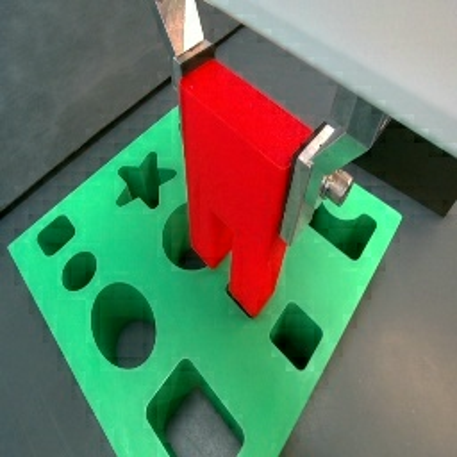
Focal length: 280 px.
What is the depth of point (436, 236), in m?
0.27
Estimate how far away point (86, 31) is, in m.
0.35
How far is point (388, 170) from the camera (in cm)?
29.6
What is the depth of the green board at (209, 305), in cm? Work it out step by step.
True size: about 24.0 cm
Edge pixels: (42, 219), (324, 365)
Size in pixels = sqrt((324 - 42)^2 + (365 - 219)^2) = 318 px
Depth = focal length * true size / size in pixels = 280 * 24.0 / 318 = 21.1 cm
